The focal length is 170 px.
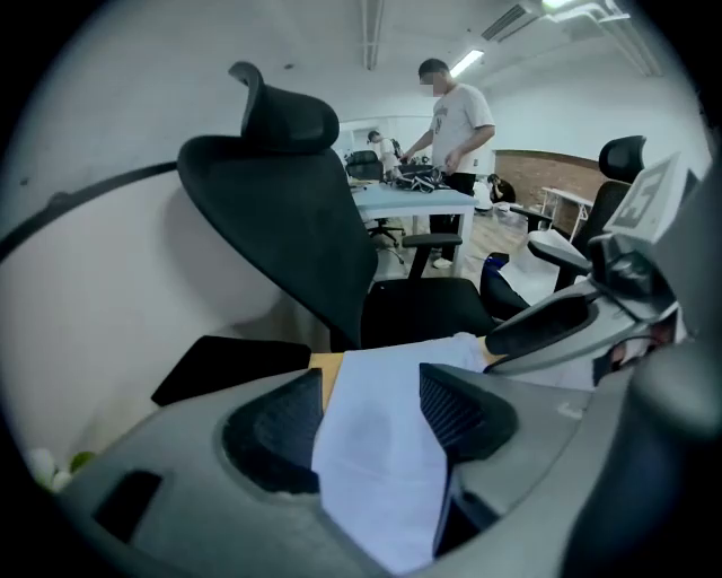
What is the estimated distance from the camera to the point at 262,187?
208 millimetres

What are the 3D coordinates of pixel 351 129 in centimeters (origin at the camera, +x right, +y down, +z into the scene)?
(-39.2, -388.1, 333.8)

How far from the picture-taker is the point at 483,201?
105.18 inches

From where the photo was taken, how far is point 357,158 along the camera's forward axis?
6.096 feet

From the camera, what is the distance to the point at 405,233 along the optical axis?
6.870 ft

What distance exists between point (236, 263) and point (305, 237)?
0.128 meters

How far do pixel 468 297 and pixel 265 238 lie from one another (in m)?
0.675

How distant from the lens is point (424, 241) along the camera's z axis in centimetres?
63.7

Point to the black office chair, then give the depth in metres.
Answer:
(293, 225), 0.259 metres

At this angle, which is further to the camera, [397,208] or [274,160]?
[397,208]

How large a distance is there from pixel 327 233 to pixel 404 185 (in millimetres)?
905

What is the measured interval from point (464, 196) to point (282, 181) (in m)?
0.885

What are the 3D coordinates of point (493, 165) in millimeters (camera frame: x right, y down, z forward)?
(3133, -2983, 3114)

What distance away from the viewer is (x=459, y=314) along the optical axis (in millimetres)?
561

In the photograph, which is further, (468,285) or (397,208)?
(397,208)

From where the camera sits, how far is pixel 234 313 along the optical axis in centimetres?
24.8

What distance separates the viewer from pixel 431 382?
72 millimetres

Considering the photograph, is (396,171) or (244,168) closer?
(244,168)
